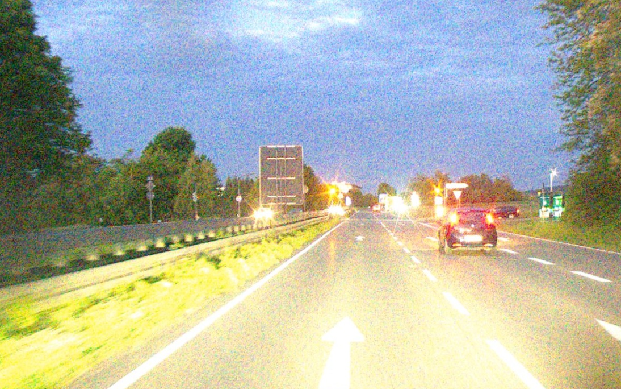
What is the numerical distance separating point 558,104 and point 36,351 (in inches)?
1755

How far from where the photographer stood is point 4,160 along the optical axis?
4348 centimetres

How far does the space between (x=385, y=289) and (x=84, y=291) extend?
769cm

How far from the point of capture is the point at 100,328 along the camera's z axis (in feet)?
30.4

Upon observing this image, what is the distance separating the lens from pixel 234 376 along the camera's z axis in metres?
8.38

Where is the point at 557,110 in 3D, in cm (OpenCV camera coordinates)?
(1324, -430, 4851)

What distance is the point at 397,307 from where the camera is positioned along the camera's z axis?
14303 millimetres

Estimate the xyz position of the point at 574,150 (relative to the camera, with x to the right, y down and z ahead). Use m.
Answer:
(13.28, -2.12, 45.45)

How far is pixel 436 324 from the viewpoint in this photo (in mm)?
12168

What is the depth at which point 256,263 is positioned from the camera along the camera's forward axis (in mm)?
20361

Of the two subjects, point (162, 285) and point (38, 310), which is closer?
point (38, 310)

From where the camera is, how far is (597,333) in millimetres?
11136

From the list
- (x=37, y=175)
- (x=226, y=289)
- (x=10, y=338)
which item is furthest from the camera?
(x=37, y=175)

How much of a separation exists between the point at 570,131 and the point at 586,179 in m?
6.96

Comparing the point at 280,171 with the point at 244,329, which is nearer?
the point at 244,329

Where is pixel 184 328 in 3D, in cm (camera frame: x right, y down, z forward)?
(-160, 163, 1183)

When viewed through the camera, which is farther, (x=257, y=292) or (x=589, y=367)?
(x=257, y=292)

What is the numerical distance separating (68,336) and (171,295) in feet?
12.0

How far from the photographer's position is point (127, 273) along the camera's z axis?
42.7 feet

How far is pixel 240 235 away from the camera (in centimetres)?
2419

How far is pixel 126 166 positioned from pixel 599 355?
2831 inches

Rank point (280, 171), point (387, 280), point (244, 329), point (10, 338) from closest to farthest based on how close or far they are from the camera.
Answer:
point (10, 338)
point (244, 329)
point (387, 280)
point (280, 171)

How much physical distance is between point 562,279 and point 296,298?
6963mm
